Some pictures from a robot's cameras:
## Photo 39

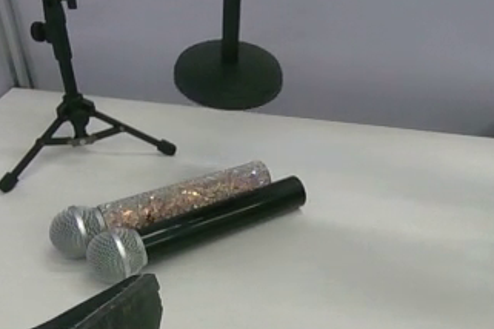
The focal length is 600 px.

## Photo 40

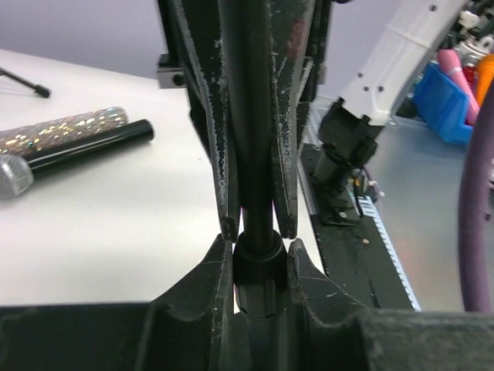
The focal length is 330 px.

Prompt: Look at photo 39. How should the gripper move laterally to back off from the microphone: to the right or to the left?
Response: Right

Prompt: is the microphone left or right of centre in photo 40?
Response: Left

